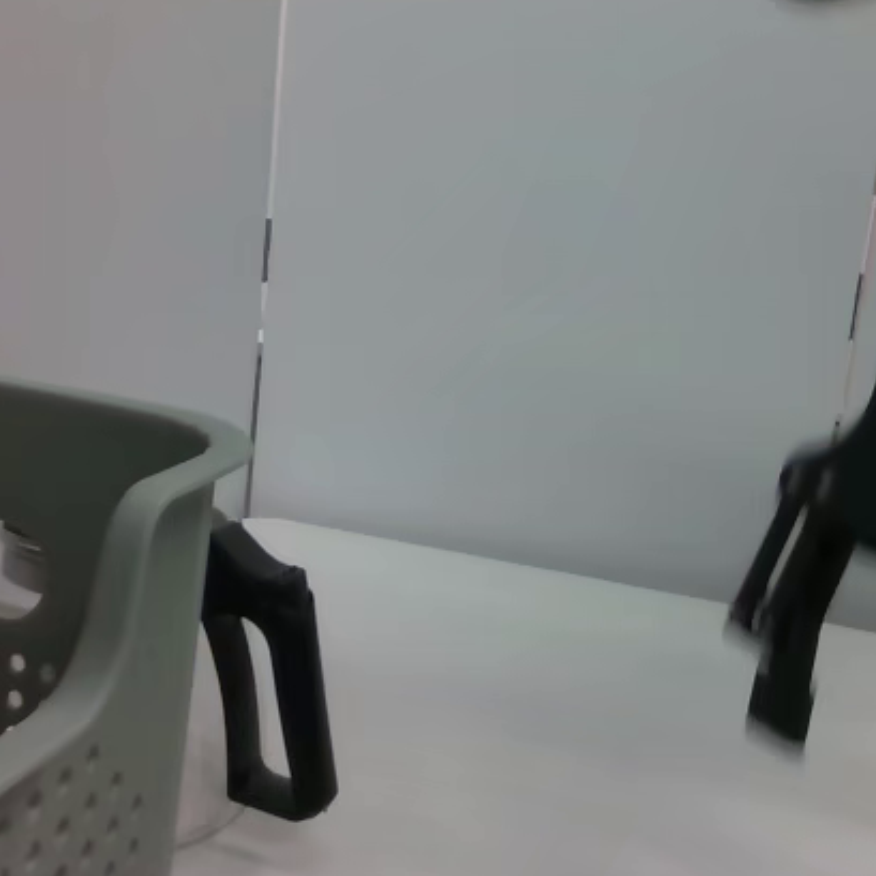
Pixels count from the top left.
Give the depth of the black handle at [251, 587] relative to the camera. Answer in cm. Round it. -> 47 cm
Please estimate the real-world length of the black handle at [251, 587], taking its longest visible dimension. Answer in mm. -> 104 mm
